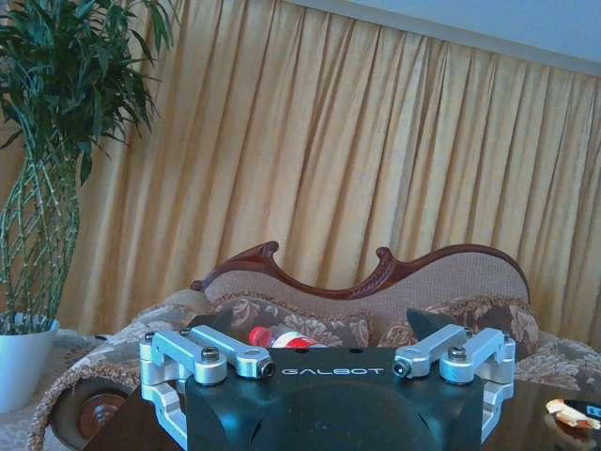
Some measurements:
[request] Could you estimate how far the surface at column 346, row 100 is from the camera? Report lengths in centimeters. Format: JSON
[reply] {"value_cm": 235}
[request] Depth estimate for the surface at column 547, row 288, please. Report lengths in centimeters. Format: JSON
[reply] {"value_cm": 246}
[request] What is the distance between the camera and the surface at column 415, row 102? Report lengths in centimeters. Format: JSON
[reply] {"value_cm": 236}
[request] Tell me how far it is between the surface at column 547, row 288 and the surface at column 415, row 102. Report lengths in centimeters. Format: JSON
[reply] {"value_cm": 153}
[request] Check whether the surface at column 521, row 285 lies at a greater depth than the surface at column 259, row 96. Format: JSON
[reply] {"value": false}
[request] How far away does the surface at column 535, row 193 sit from the point where this was shot? Report lengths in centimeters. Format: JSON
[reply] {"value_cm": 246}
